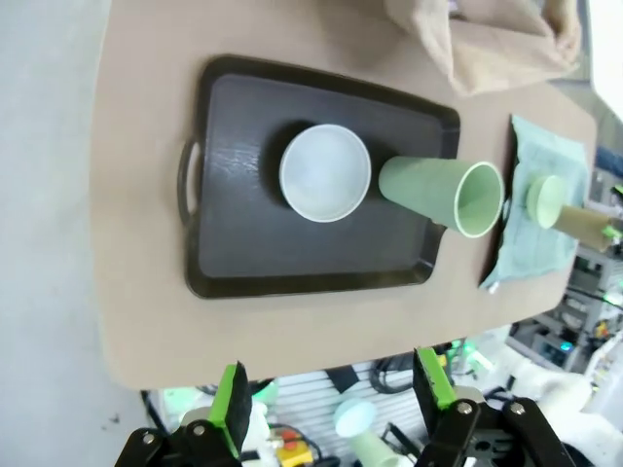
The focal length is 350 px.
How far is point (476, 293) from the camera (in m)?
0.79
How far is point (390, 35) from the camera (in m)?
0.48
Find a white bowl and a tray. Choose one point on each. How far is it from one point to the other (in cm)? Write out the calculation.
White bowl: pixel (325, 170), depth ~ 46.3 cm
Tray: pixel (251, 247), depth ~ 46.3 cm
Gap in the image plane ~ 14.1 cm
Depth gap = 46.3 - 46.3 = 0.0 cm
Straight-line distance = sqrt(gap in the image plane**2 + depth gap**2) = sqrt(14.1**2 + 0.0**2) = 14.1 cm
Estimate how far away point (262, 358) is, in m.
0.53
